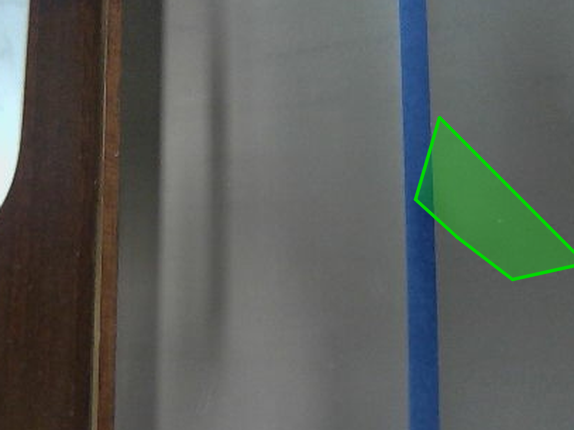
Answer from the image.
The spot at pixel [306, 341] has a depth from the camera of 247 mm.
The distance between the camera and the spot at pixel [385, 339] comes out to 236 mm.
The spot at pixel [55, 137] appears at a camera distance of 249 mm.
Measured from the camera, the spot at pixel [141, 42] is 293 mm away.
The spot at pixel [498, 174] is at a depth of 228 mm.
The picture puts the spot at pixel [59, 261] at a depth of 246 mm.
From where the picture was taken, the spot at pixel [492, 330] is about 223 mm away.
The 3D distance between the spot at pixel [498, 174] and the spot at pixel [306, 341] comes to 91 mm.
